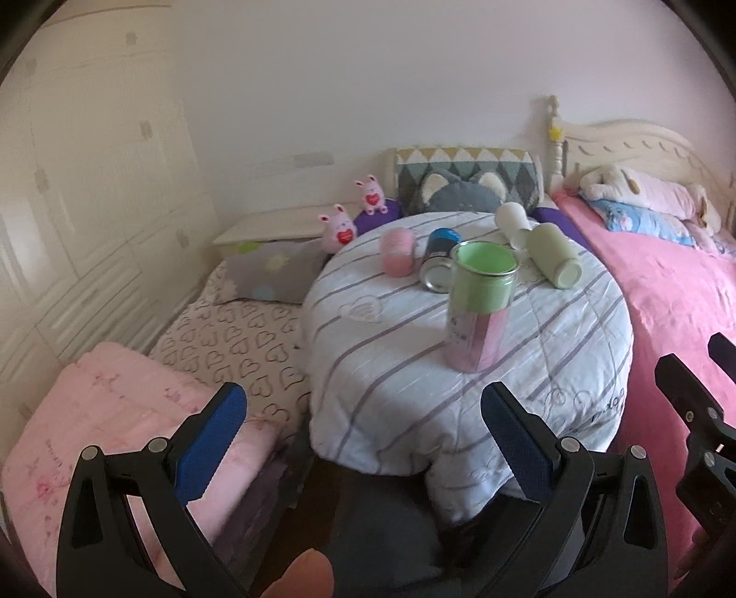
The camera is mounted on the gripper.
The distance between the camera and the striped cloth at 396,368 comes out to 12.5 in.
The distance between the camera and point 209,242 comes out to 74.1 in.
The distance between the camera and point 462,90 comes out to 39.5 in.
